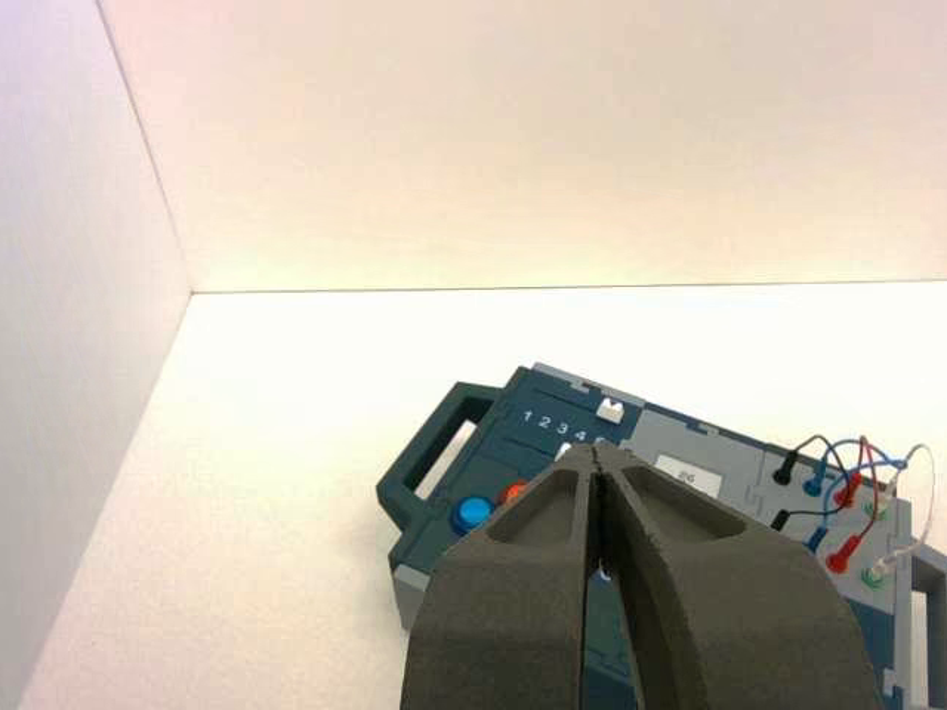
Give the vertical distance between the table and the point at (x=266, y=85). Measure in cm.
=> It's 22.6 cm up.
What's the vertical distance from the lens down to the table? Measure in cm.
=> The camera is at 46.3 cm.
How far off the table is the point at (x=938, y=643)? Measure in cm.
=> It's 7.6 cm up.
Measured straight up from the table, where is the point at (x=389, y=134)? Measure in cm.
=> It's 18.3 cm up.
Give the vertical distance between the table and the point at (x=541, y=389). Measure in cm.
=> Its height is 8.6 cm.
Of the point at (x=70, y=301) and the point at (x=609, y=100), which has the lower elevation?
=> It's the point at (x=70, y=301).
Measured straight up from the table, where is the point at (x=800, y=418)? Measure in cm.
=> Its height is 0.0 cm.
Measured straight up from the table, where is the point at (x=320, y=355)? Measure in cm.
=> It's 0.0 cm up.
